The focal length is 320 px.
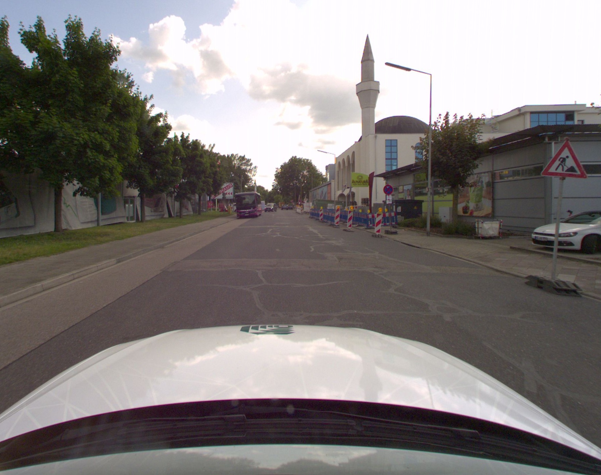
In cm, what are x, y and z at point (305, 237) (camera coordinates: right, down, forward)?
(12, -6, 1525)

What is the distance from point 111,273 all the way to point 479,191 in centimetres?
2204

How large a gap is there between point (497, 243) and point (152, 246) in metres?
13.9

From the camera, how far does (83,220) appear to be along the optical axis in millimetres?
17851

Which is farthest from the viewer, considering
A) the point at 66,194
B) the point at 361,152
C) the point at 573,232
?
the point at 361,152

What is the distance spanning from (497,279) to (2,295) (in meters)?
9.87

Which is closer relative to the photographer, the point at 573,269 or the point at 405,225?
the point at 573,269

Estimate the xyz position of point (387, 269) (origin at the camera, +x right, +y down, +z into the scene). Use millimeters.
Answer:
(2016, 716, 8153)

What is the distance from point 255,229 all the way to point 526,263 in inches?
538

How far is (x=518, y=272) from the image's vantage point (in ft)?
29.3

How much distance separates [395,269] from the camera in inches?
321

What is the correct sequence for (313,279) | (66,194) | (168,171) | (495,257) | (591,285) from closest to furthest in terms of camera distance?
1. (313,279)
2. (591,285)
3. (495,257)
4. (66,194)
5. (168,171)

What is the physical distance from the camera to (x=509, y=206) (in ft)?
64.9

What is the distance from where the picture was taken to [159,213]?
30.6m

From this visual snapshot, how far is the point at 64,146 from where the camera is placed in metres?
10.4

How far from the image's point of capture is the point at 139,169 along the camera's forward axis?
21.9m

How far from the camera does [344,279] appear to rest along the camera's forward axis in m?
7.07

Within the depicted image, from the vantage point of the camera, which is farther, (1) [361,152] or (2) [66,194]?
(1) [361,152]

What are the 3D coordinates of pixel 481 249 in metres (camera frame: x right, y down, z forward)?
(6.38, 0.34, 12.58)

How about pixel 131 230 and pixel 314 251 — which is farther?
pixel 131 230

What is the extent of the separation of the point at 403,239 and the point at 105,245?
43.4 ft

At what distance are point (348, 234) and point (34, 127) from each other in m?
15.0

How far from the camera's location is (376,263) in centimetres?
889
